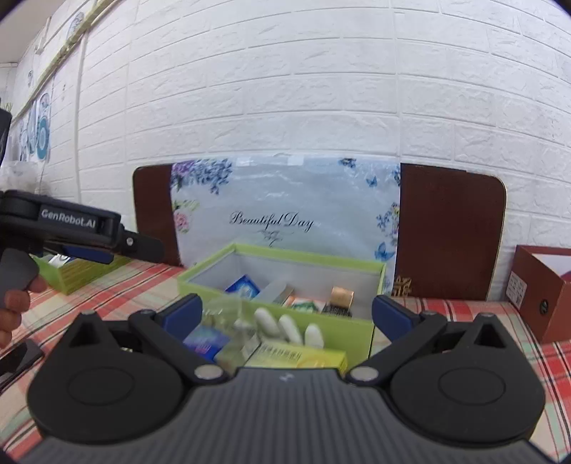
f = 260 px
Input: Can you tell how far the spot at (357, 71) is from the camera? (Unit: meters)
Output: Looks like 0.402 m.
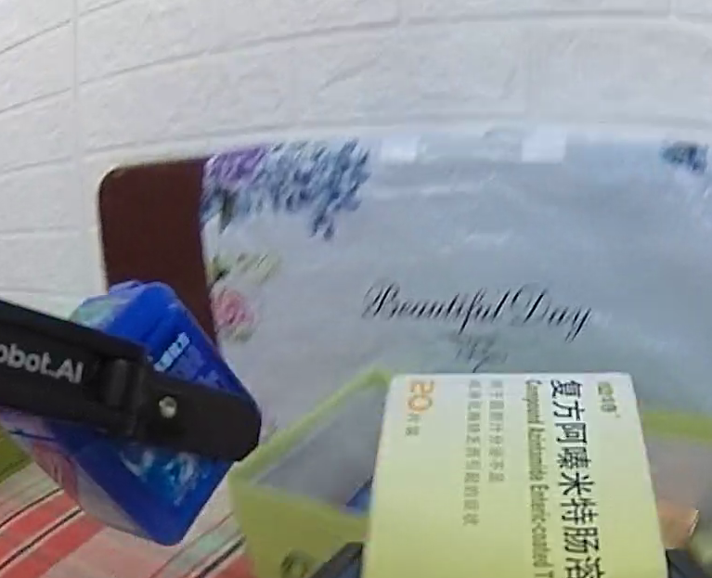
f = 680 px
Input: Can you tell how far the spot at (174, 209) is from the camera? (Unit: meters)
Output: Looks like 0.615 m.
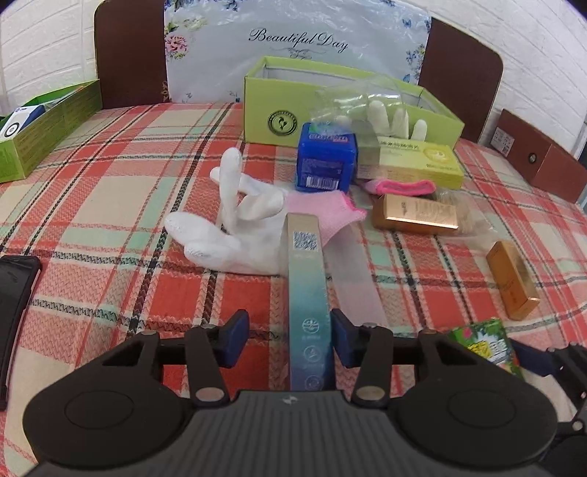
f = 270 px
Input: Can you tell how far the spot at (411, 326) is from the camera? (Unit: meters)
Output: Looks like 0.174 m.
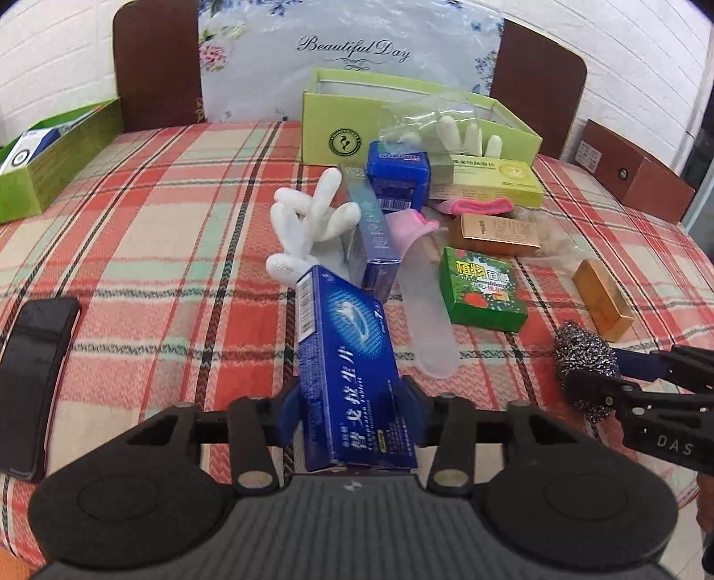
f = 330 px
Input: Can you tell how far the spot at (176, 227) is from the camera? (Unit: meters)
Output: Looks like 0.258 m.
